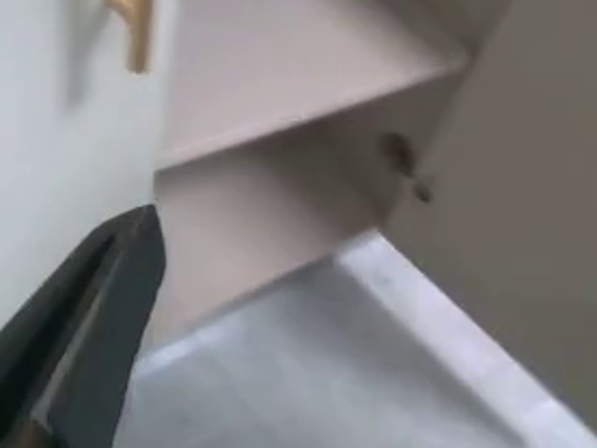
Operator: Using depth, how far is point <436, 315> from point <238, 427>?
Robot: ~13.1 in
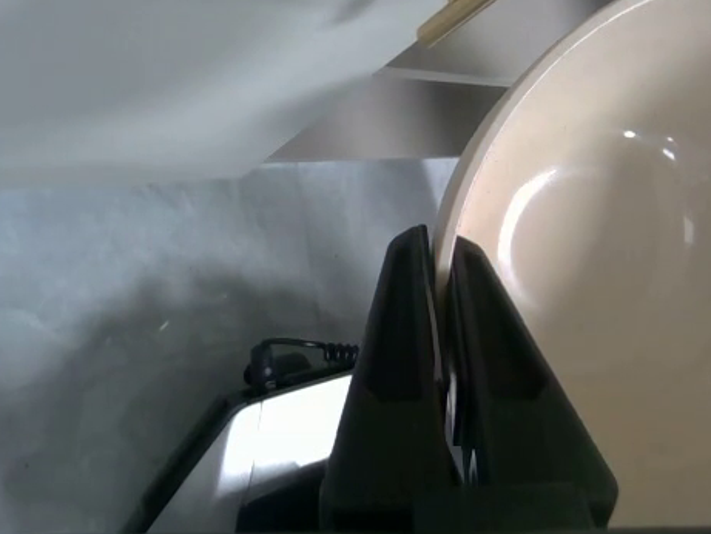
Operator: Using depth, how far is point <411, 193> from point <344, 310>?
Robot: ~9.2 in
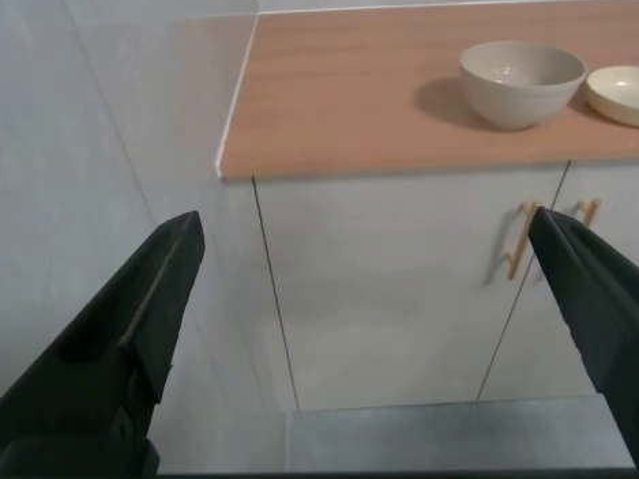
Operator: Using depth, how far is point <563, 157> from point <621, 90>?
Robot: ~7.9 in
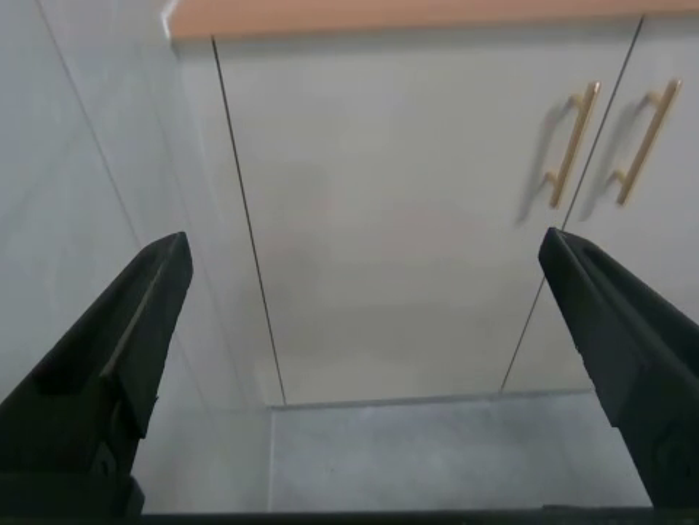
Operator: Using depth, how far is point <584, 183> from point <159, 487>?
Robot: ~19.1 in
